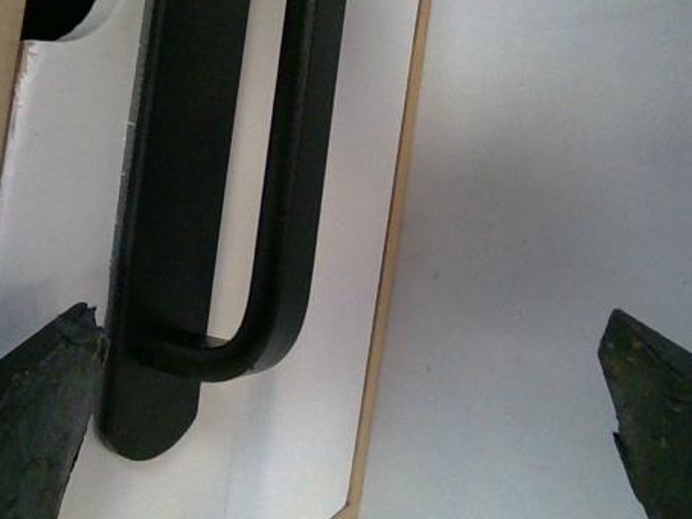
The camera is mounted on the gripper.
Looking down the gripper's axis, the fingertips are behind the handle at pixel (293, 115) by 2.9 cm.
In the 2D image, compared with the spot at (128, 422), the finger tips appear higher.
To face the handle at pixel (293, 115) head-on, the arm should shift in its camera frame up.
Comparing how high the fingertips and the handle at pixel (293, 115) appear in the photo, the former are lower.
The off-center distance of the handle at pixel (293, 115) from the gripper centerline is 0.9 cm to the left.
